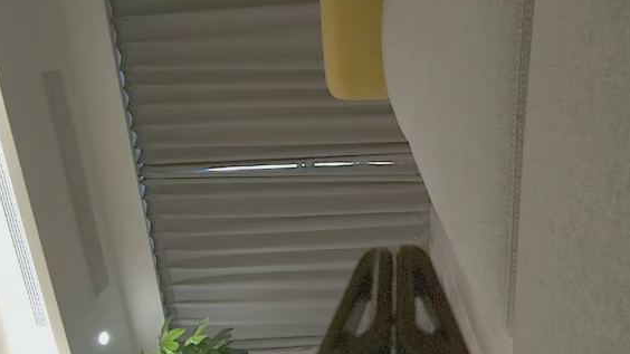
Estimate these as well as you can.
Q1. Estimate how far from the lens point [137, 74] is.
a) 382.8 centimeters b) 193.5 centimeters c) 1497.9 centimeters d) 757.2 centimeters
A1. a) 382.8 centimeters

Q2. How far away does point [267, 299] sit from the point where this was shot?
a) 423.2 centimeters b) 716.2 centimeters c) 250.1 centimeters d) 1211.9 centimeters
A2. a) 423.2 centimeters

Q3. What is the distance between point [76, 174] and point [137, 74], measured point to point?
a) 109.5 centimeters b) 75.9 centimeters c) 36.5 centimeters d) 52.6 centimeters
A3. b) 75.9 centimeters

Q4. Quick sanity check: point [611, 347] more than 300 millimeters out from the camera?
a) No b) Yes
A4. a) No

